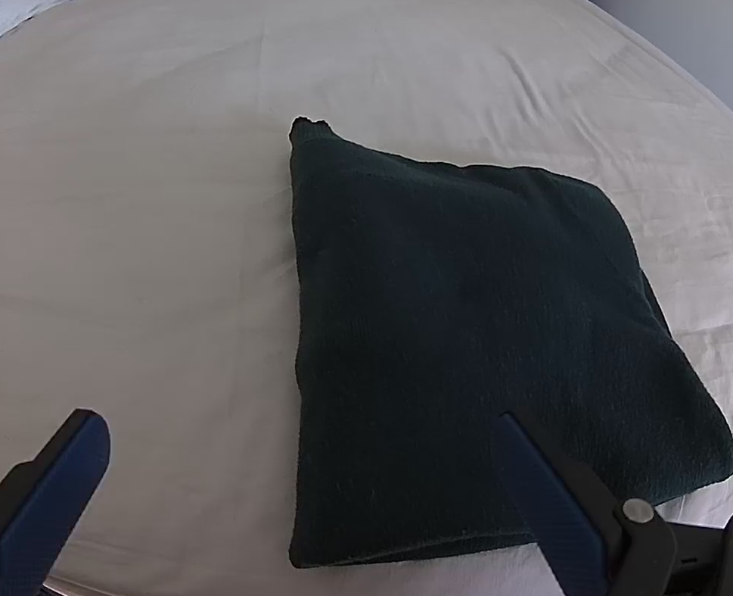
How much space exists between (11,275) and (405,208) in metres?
0.298

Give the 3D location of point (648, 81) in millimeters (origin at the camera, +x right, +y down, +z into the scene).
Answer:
(514, -361, 635)

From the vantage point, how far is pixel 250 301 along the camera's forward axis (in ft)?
0.940

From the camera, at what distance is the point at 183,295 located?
0.285 meters

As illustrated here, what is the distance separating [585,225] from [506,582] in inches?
8.56

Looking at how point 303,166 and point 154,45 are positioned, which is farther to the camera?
point 154,45

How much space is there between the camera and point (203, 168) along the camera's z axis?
37.4 cm

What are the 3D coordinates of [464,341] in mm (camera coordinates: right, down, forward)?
(49, 22, 226)

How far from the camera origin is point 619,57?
0.692 meters

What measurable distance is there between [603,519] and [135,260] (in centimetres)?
31.8

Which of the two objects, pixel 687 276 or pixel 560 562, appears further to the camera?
pixel 687 276

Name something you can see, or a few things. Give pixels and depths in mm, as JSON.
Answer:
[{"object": "dark green fleece garment", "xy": [480, 327], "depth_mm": 231}, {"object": "bed", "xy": [117, 221], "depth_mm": 325}]

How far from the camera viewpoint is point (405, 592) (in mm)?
188

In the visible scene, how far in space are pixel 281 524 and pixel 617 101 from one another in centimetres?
66.1

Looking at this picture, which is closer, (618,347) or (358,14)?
(618,347)

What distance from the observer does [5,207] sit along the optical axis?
32.5 centimetres

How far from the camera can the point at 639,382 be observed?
8.34 inches

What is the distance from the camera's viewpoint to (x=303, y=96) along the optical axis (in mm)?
465
